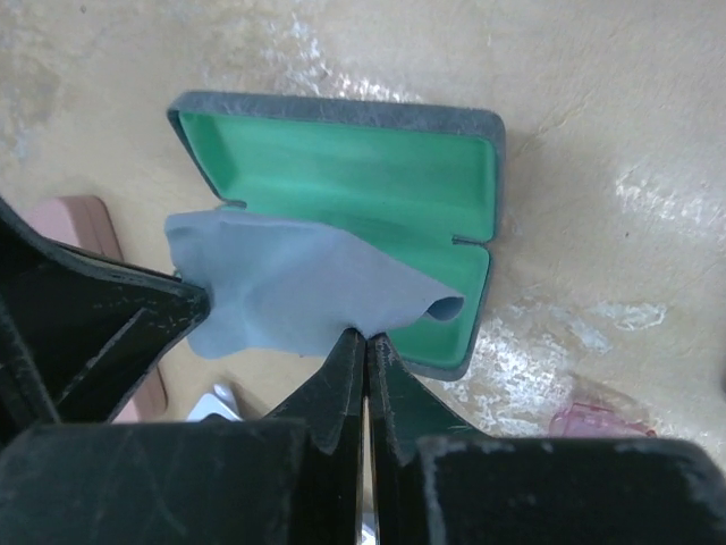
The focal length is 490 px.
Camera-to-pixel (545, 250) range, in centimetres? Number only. 23.5
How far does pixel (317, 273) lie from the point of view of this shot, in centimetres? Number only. 17.0
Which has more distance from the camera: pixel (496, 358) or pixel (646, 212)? pixel (496, 358)
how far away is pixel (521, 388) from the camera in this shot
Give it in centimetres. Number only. 25.0
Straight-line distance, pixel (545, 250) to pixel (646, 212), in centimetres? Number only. 4.6
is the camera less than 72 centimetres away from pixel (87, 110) yes
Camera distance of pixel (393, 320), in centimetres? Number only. 14.7
